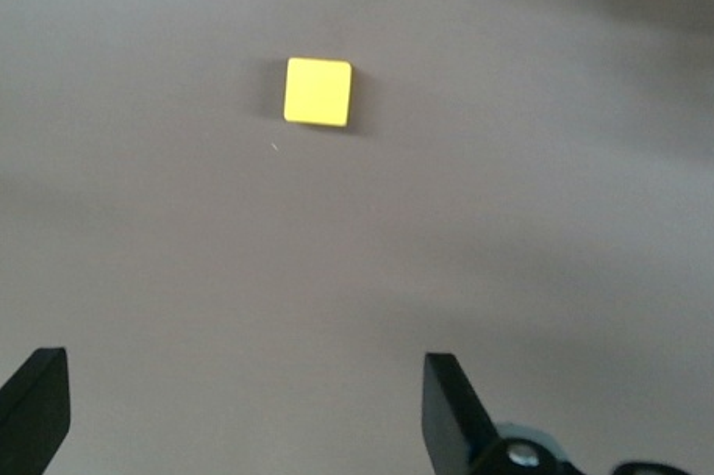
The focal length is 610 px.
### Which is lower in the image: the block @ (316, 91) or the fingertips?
the fingertips

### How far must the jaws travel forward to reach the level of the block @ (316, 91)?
31.8 centimetres

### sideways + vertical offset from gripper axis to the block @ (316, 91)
right by 3.3 centimetres and up by 6.7 centimetres

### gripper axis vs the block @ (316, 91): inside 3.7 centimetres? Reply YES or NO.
NO

